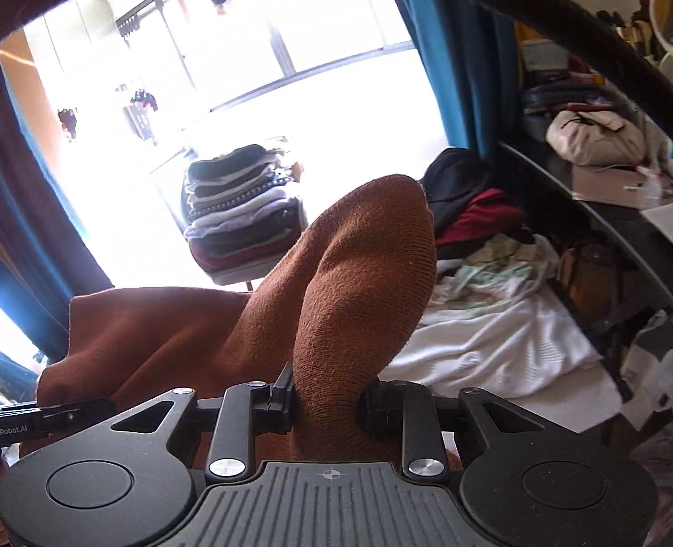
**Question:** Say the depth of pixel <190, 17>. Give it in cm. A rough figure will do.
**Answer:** About 187 centimeters

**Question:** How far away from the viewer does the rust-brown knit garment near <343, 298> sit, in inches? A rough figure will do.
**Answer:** About 4 inches

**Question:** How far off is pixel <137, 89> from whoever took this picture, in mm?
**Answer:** About 1962 millimeters

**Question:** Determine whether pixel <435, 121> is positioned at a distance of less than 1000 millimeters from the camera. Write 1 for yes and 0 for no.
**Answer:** 0

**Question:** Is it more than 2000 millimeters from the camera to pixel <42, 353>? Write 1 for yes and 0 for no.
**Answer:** 0

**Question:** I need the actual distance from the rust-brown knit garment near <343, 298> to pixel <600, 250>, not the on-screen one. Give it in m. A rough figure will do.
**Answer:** About 1.05 meters

